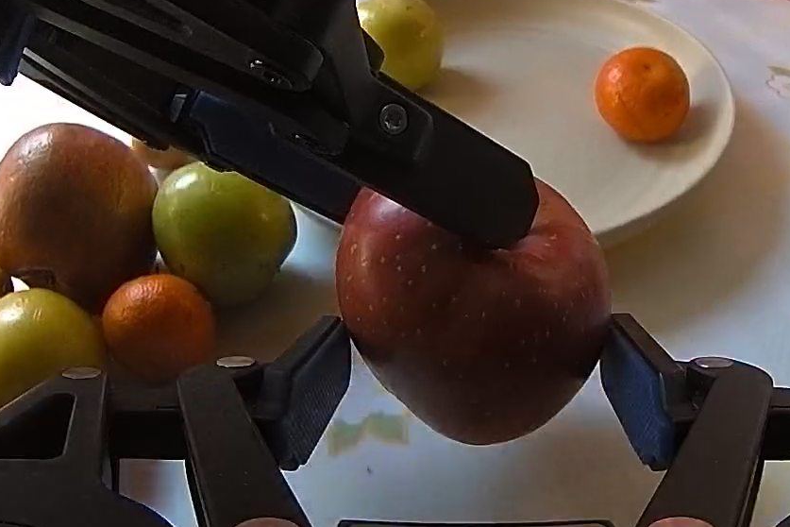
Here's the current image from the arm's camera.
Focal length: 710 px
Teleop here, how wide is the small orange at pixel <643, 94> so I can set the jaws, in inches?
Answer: 1.5 in.
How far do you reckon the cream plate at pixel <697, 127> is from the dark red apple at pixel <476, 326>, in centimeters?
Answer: 18.2 cm.
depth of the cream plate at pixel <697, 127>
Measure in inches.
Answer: 10.7 in.
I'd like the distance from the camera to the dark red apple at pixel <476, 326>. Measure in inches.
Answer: 4.6 in.
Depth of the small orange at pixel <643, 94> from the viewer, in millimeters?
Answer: 267 mm.
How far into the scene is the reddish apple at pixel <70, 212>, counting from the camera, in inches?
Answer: 7.6 in.
